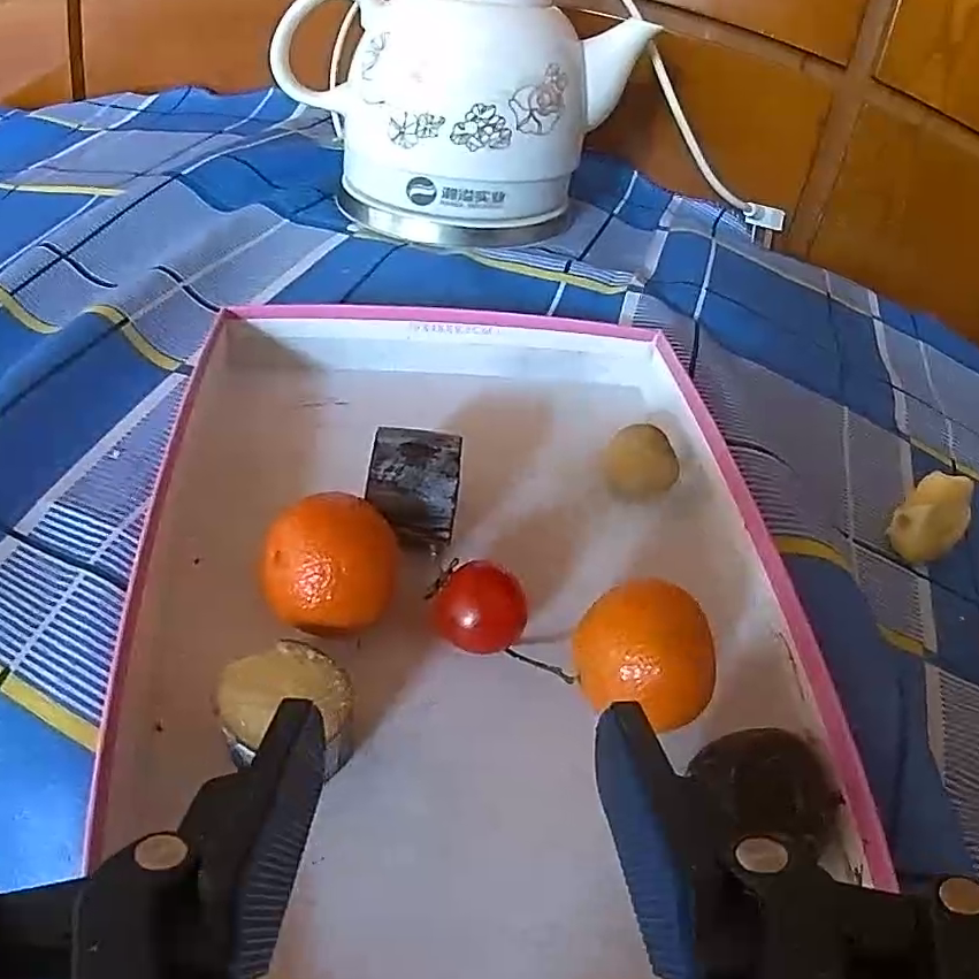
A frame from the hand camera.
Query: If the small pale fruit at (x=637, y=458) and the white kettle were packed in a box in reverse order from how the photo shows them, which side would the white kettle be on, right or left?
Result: Right
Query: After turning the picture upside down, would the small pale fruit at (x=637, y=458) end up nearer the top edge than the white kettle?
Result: Yes
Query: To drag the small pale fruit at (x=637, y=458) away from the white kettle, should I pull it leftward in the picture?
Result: No
